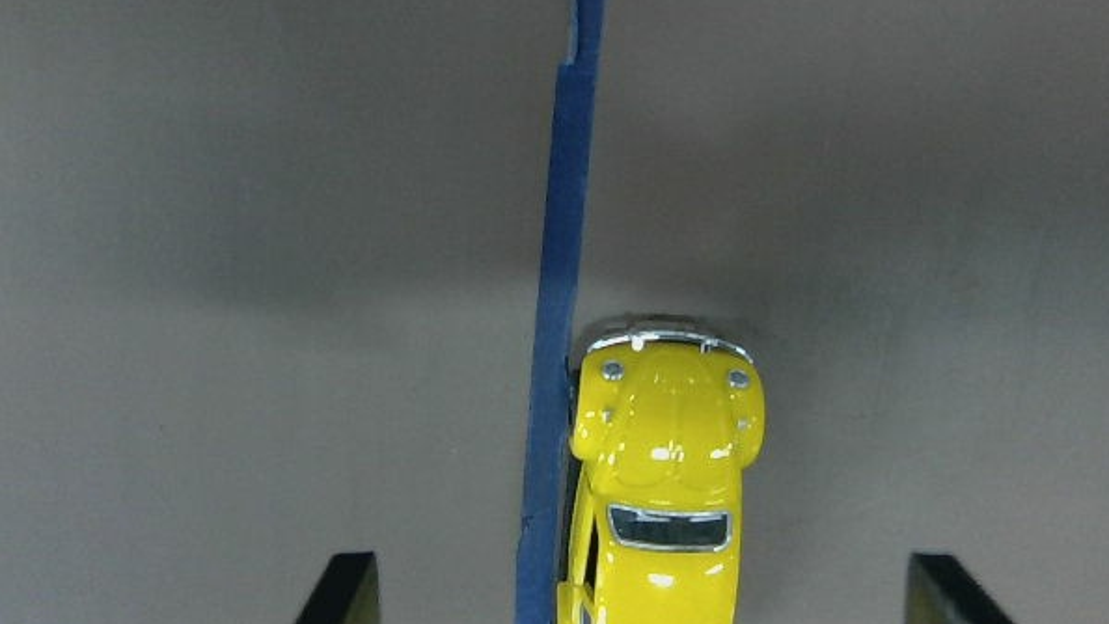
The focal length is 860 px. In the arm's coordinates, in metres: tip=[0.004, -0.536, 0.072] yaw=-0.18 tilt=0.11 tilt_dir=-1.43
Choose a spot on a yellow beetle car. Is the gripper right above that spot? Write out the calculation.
Yellow beetle car: pixel (666, 436)
Where the gripper would land: (615, 460)
Offset right in the picture: about 0.012 m
Offset up in the picture: about 0.005 m
Picture right, in the arm's axes = (cos(yaw), sin(yaw)) = (cos(-0.18), sin(-0.18)) = (0.984, -0.179)
Picture up, in the arm's axes = (-sin(yaw), cos(yaw)) = (0.179, 0.984)
Move = offset right * picture right + offset up * picture up = 0.012 * (0.984, -0.179) + 0.005 * (0.179, 0.984) = (0.013, 0.003) m
Goal = tip + move = (0.004, -0.536) + (0.013, 0.003) = (0.017, -0.533) m
Length of the move = sqrt(0.013^2 + 0.003^2) = 0.013 m
Lined up (within 0.02 m)? 0.013 < 0.02, so yes
